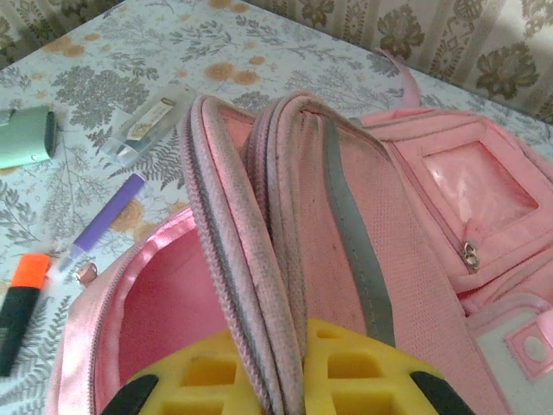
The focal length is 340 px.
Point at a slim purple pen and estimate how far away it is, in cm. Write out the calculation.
Pixel: (92, 233)
Opposite edges: (54, 277), (141, 177)
Span in pixels = sqrt((141 - 54)**2 + (277 - 177)**2) = 133 px
Real span ~ 12.8 cm
Distance from the camera = focal length * real span / span in pixels = 340 * 12.8 / 133 = 32.7 cm
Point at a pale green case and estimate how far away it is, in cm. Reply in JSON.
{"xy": [28, 130], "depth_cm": 39.4}
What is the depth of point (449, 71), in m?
0.44
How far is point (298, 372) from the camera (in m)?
0.06
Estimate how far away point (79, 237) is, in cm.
32.7
